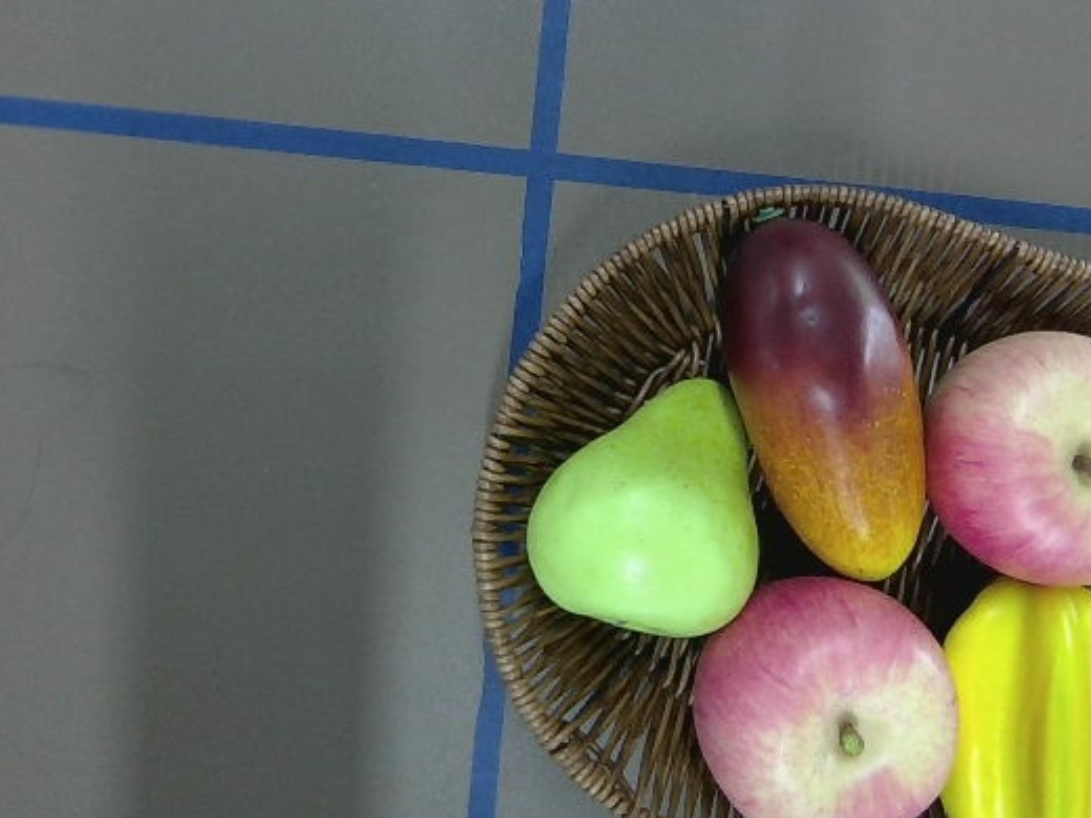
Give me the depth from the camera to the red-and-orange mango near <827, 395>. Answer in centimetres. The red-and-orange mango near <827, 395> sits about 29.9 cm away.
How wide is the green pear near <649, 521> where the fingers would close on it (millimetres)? Something like 71 mm.
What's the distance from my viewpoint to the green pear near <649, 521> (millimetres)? The depth is 298 mm.
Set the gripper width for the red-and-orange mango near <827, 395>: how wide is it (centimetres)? It's about 5.6 cm across.
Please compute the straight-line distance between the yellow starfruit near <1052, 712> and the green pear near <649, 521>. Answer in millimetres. 146 mm
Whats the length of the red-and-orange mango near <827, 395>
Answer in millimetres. Somewhere around 122 mm.
